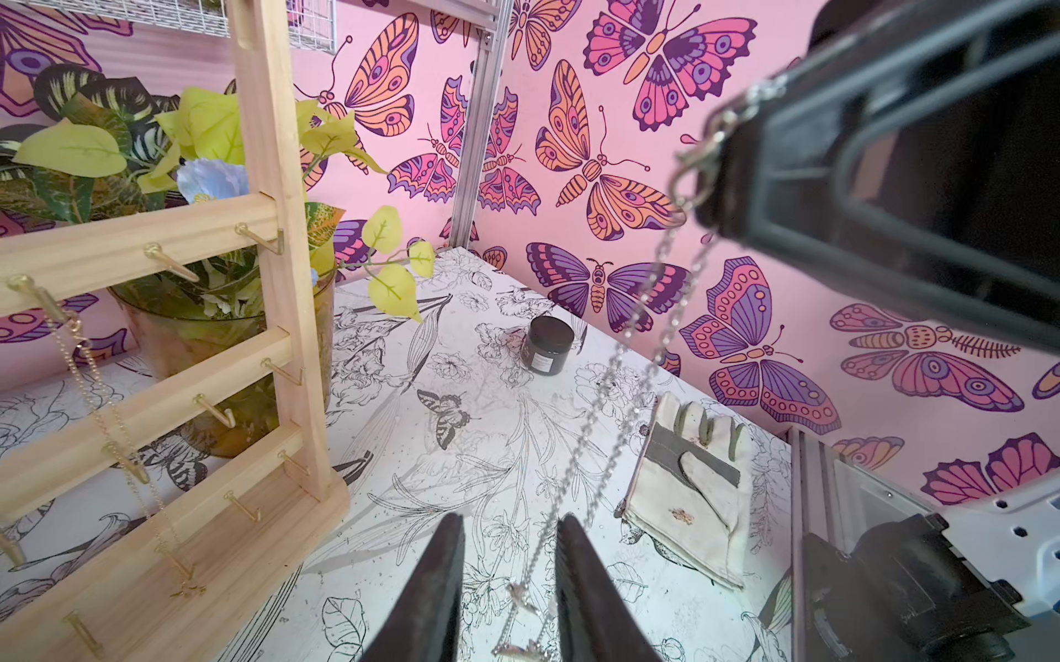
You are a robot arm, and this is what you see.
Prompt: Looking at the picture, what's the actual width of the dark jar? No need to be exact. Spell it out.
Response: Seven centimetres.

Prompt: Quick one: the dark jar or the jewelry display stand, which is farther out from the camera?
Response: The dark jar.

